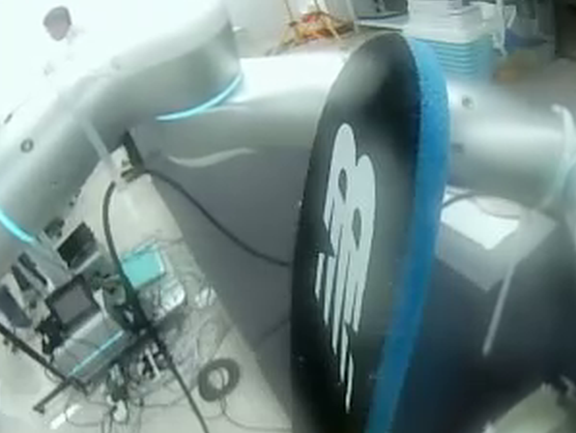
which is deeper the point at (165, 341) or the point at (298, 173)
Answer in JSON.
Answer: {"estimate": "point at (165, 341)"}
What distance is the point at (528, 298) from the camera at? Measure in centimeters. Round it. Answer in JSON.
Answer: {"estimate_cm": 59}
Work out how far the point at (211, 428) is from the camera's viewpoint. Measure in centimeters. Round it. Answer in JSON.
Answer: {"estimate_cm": 146}
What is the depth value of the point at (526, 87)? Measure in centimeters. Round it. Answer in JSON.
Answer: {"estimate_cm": 273}
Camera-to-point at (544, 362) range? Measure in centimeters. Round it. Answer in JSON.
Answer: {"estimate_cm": 50}
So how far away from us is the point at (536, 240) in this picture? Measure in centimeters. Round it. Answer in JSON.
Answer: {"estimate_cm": 65}
